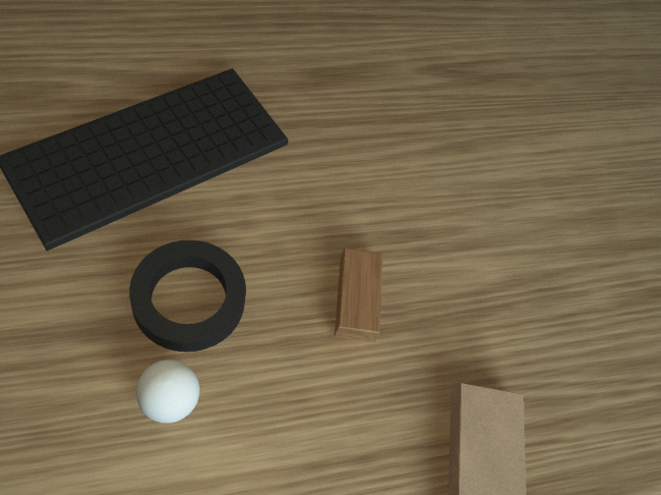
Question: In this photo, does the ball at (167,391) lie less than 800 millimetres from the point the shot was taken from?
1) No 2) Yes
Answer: 2

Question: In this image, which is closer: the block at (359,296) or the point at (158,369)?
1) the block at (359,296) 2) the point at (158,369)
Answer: 2

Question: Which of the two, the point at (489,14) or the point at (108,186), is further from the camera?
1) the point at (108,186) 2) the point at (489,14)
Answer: 2

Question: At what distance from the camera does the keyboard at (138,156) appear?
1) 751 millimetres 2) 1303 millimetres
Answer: 1

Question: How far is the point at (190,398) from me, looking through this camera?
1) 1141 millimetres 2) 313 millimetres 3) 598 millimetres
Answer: 3

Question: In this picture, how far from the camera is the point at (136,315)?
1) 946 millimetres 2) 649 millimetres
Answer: 2

